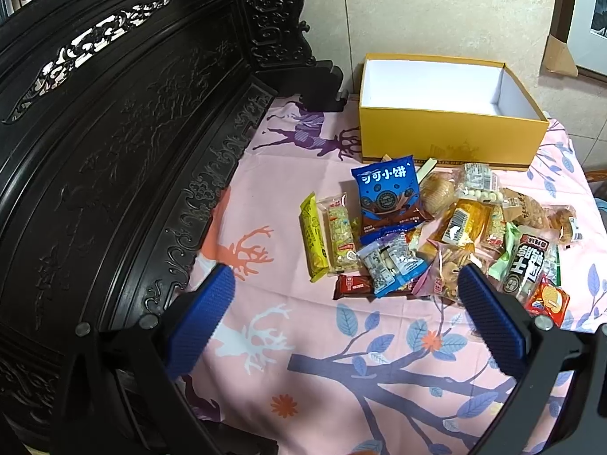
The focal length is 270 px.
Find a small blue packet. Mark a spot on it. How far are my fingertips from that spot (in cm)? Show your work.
Where the fingertips would meet: pixel (344, 257), depth ~ 13.1 cm
Small blue packet: pixel (390, 202), depth ~ 36.1 cm
Ahead = object depth - fingertip depth = 36.1 - 13.1 = 23.0 cm
Right of the fingertips ~ 6.2 cm
Down from the fingertips ~ -1.4 cm
Straight-line distance = sqrt(ahead**2 + right**2 + down**2) = sqrt(23.0**2 + 6.2**2 + (-1.4)**2) = 23.9 cm
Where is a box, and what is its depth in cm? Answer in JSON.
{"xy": [407, 111], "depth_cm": 38.6}
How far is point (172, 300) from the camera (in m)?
0.271
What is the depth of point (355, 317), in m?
0.314
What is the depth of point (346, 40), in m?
0.552
